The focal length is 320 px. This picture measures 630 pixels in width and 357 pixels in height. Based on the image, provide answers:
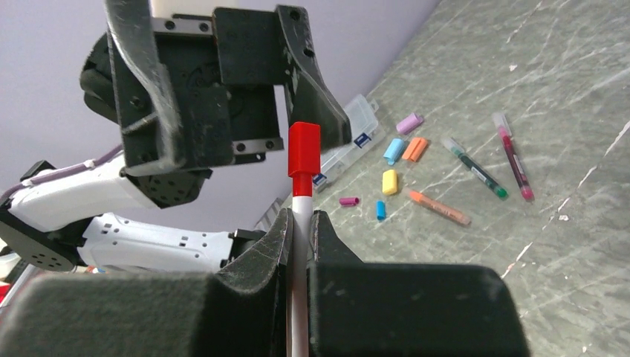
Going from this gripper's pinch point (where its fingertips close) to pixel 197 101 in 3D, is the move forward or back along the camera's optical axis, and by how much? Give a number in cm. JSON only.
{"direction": "forward", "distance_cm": 4.4}

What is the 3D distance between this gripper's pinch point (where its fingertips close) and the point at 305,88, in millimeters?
74

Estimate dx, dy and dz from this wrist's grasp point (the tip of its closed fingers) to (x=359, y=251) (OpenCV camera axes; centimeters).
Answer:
(6.5, 9.7, 35.0)

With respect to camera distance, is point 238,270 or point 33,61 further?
point 33,61

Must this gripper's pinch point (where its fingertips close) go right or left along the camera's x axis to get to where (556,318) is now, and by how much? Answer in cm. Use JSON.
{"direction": "right", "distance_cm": 21.1}

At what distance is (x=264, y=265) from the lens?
0.082 m

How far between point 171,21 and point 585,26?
50.5 centimetres

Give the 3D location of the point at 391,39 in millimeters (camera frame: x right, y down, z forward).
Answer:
(168, -327, 767)

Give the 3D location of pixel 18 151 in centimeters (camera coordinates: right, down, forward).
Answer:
(-57.4, -4.9, 60.6)

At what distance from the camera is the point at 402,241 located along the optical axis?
44.9 centimetres

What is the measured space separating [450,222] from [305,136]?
1.063 ft

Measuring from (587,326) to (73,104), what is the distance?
81.4 cm

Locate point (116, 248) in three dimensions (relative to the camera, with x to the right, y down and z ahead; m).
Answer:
(-0.274, 0.096, 0.428)

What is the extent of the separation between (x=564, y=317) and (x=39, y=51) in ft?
2.741

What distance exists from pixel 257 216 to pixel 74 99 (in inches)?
17.29

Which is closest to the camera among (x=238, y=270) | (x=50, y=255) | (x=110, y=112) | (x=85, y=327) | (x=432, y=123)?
(x=85, y=327)

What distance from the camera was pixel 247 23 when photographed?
210 millimetres

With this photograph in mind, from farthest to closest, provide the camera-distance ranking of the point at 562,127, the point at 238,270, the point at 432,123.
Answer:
the point at 432,123
the point at 562,127
the point at 238,270

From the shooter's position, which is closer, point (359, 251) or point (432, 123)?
point (359, 251)

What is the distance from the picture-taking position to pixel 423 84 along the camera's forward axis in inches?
24.26

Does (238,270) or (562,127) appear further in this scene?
(562,127)

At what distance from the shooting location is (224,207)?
0.757m

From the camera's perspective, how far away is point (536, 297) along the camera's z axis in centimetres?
29.7

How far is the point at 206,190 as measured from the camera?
0.727 metres

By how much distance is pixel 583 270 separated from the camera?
0.283m

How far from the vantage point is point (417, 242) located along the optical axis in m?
0.428

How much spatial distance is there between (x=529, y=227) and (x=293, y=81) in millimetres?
295
